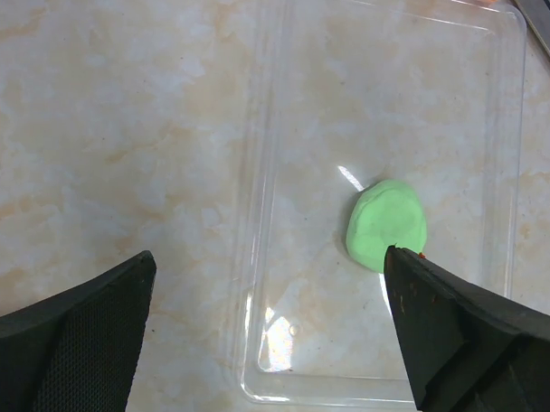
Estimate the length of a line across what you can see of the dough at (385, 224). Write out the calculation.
Physical size ~ 7.3 cm
Edge pixels: (347, 245), (421, 206)
Size in pixels = sqrt((421 - 347)**2 + (245 - 206)**2) = 84 px
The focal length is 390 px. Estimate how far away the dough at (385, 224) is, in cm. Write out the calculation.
Distance from the camera = focal length * physical size / size in pixels = 390 * 7.3 / 84 = 33.9 cm
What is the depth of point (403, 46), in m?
0.374
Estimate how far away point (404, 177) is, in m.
0.364
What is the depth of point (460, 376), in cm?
9.3
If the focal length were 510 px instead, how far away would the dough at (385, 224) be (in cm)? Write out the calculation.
Distance from the camera = focal length * physical size / size in pixels = 510 * 7.3 / 84 = 44.3 cm
